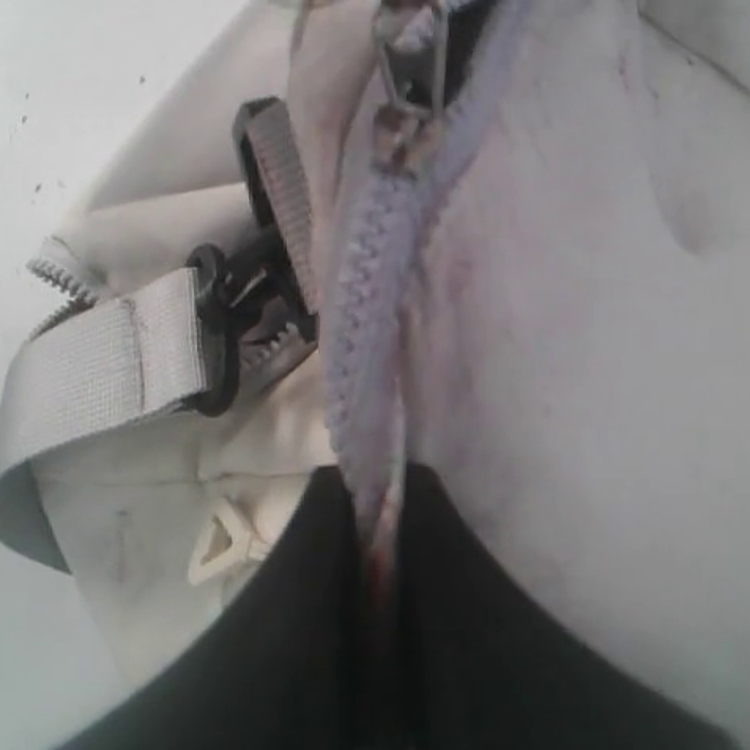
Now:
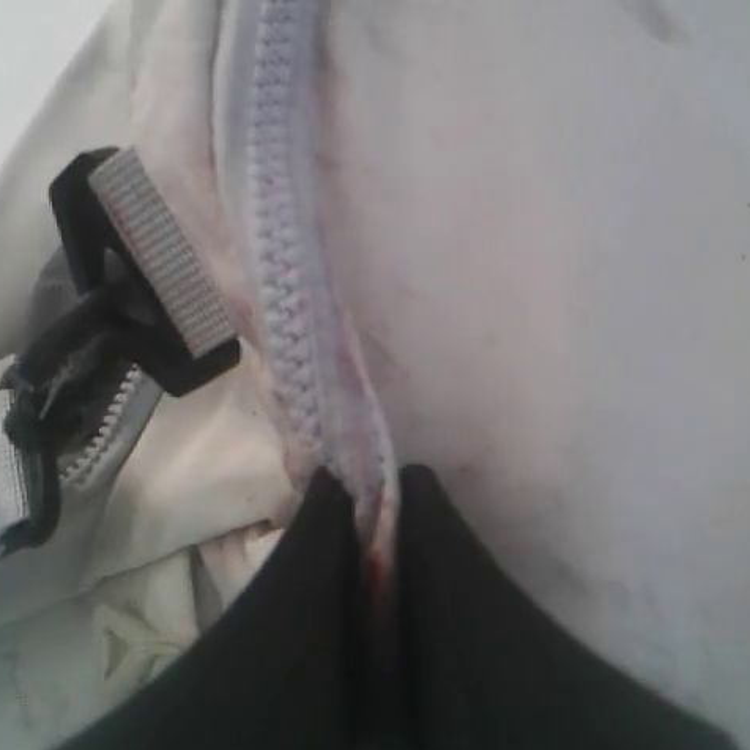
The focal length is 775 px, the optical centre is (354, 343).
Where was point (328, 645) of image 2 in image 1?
on the gripper
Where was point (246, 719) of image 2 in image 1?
on the gripper
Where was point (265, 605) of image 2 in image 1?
on the gripper
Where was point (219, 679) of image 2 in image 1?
on the gripper
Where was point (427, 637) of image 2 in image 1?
on the gripper
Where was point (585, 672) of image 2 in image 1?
on the gripper
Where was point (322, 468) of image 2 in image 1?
moved
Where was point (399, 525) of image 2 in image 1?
on the gripper
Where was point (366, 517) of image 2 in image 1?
on the gripper
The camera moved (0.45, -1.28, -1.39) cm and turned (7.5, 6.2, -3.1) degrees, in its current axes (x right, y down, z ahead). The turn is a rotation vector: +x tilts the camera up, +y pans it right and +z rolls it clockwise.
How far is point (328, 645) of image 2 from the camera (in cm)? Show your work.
In image 1: it moves with the camera, so can't triangulate
Depth by eye ≈ 7.7 cm
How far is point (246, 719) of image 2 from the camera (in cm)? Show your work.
In image 1: it moves with the camera, so can't triangulate
Depth by eye ≈ 6.2 cm
